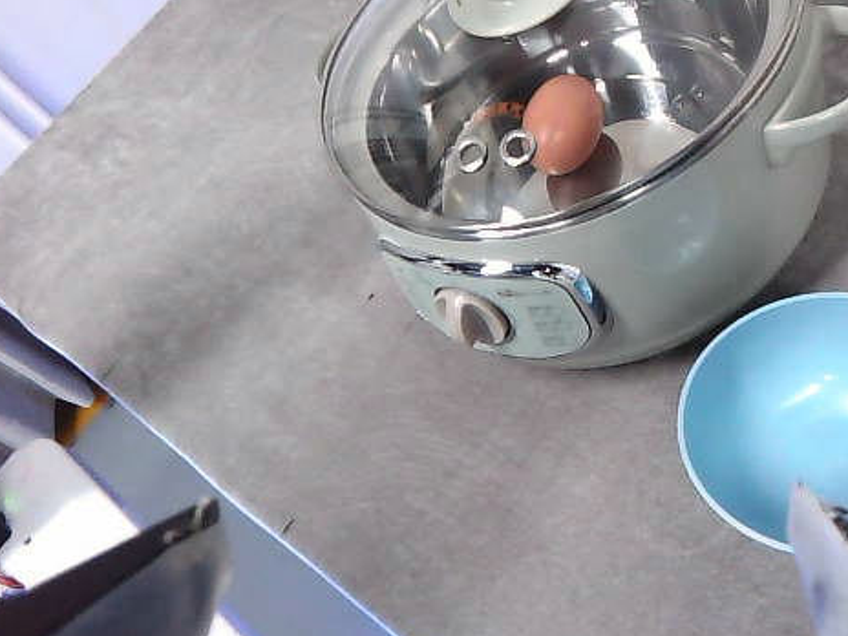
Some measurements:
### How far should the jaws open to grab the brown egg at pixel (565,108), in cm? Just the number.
4.2

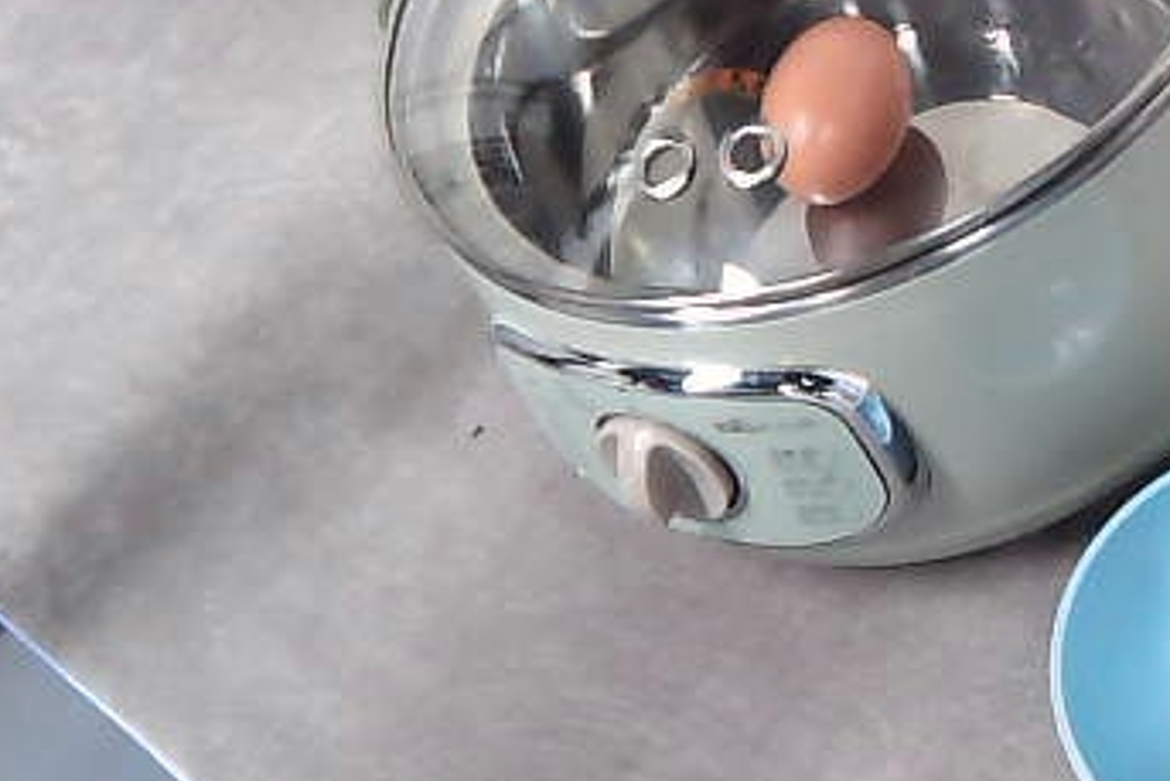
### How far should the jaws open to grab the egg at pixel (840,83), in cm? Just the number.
4.2

